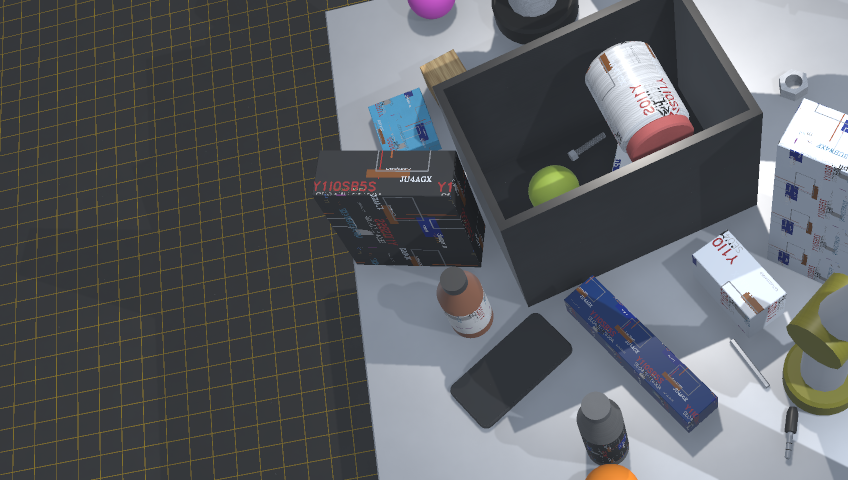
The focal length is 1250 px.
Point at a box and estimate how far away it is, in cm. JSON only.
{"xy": [641, 354], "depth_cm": 140.6}
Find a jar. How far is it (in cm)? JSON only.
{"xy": [637, 99], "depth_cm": 133.2}
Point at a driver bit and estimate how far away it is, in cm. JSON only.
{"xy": [749, 363], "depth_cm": 140.9}
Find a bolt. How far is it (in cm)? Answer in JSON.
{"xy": [586, 146], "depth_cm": 156.0}
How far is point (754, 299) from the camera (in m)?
1.380
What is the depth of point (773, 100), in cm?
154.5
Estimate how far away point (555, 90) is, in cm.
147.9
